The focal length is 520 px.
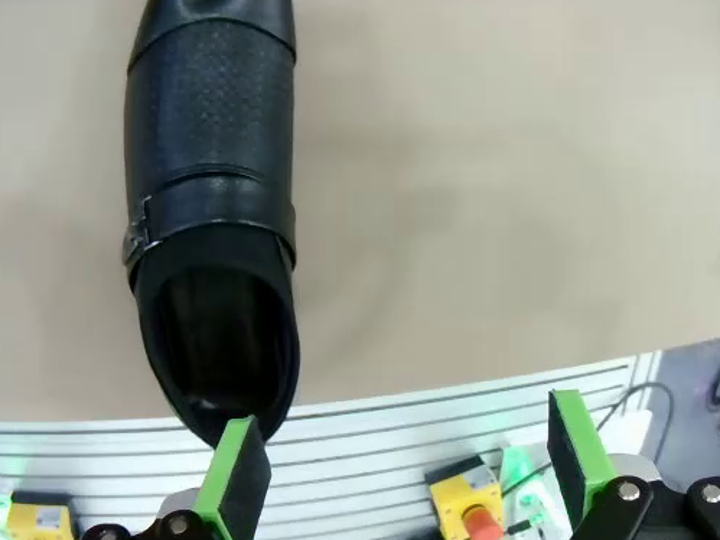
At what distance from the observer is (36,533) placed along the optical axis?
16.91 inches

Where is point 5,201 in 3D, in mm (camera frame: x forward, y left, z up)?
(254, 207, 39)

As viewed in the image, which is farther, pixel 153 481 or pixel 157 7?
pixel 153 481

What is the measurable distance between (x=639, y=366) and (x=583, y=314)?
318mm

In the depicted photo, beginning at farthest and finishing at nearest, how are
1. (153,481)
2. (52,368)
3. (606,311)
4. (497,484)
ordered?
(497,484)
(153,481)
(606,311)
(52,368)

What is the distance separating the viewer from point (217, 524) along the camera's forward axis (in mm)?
105

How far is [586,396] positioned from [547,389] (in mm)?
70

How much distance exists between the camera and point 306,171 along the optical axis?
292 mm

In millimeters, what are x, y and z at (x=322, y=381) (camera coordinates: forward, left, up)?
(346, 26, -75)

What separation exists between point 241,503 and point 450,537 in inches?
20.47

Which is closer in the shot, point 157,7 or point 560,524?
point 157,7

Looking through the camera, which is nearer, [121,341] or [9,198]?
[9,198]

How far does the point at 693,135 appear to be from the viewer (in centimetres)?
34.7

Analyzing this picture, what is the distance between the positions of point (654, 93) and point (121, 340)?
15.80 inches

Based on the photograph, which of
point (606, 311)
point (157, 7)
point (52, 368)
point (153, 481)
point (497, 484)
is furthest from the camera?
point (497, 484)

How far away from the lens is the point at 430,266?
333 mm

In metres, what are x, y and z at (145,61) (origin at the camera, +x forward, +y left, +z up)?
(0.218, 0.102, 0.096)

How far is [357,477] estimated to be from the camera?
56.4 cm

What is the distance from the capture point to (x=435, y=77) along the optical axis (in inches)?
11.36

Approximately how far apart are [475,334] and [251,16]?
0.25m

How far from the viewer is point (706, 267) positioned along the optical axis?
1.322ft

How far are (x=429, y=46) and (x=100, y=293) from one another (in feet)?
0.79

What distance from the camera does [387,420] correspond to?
1.787 ft
